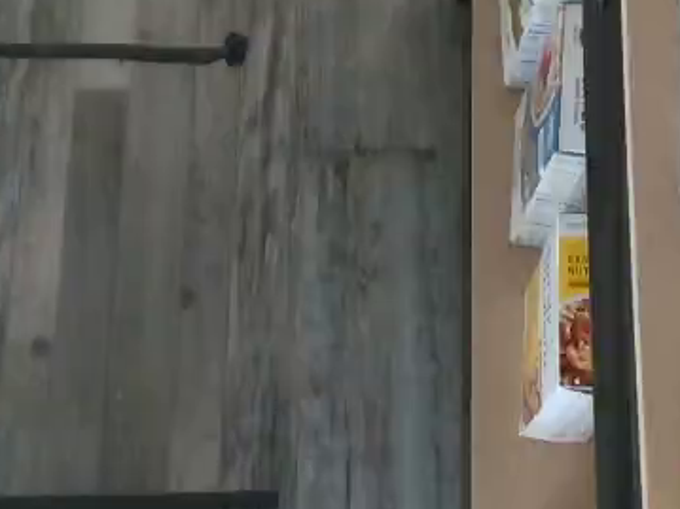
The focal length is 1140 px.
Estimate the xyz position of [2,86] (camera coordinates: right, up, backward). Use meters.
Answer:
(-0.338, 0.168, -1.161)

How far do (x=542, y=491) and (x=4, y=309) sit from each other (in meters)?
0.530

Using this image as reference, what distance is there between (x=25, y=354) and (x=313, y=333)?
271 mm

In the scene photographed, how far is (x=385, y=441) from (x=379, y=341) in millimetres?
94

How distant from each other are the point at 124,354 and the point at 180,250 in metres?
0.113

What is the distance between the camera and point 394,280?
3.536 feet

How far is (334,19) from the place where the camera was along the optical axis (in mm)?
1165

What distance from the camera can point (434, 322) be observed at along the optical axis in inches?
41.88

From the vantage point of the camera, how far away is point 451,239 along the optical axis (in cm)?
108.8

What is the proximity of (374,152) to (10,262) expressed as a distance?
366 millimetres

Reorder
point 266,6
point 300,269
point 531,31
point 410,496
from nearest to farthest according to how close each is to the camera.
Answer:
point 531,31
point 410,496
point 300,269
point 266,6

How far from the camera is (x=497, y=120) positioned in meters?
1.032

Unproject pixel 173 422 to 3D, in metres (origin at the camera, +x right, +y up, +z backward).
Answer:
(-0.154, -0.155, -1.049)

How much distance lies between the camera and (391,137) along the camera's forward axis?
44.21 inches

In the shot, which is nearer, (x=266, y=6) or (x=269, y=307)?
(x=269, y=307)

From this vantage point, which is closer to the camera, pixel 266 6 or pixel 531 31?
pixel 531 31

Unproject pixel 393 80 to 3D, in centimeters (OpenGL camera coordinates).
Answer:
(5.3, 17.3, -114.2)

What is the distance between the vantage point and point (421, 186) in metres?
1.106

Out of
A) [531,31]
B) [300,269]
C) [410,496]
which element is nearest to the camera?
[531,31]

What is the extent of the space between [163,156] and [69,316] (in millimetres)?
182

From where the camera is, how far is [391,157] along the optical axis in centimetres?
111.6

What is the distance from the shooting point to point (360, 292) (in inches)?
42.36

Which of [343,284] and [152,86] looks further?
[152,86]
